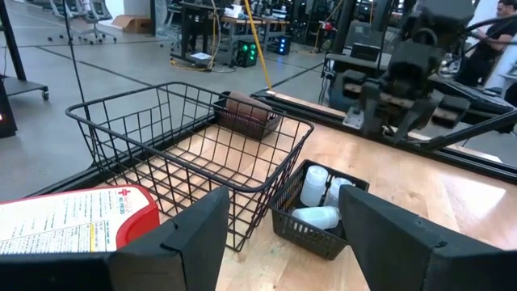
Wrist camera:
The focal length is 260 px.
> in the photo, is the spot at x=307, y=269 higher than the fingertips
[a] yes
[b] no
[b] no
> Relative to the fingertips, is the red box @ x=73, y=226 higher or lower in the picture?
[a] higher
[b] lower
[b] lower
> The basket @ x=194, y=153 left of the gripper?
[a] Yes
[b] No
[a] Yes
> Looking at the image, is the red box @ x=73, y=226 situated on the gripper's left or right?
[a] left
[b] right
[a] left
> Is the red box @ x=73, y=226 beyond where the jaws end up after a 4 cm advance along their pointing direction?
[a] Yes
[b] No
[a] Yes
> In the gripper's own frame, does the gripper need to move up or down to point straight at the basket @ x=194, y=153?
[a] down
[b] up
[a] down
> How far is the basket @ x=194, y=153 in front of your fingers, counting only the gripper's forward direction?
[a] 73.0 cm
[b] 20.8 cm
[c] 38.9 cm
[c] 38.9 cm
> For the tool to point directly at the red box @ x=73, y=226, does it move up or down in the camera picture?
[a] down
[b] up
[a] down
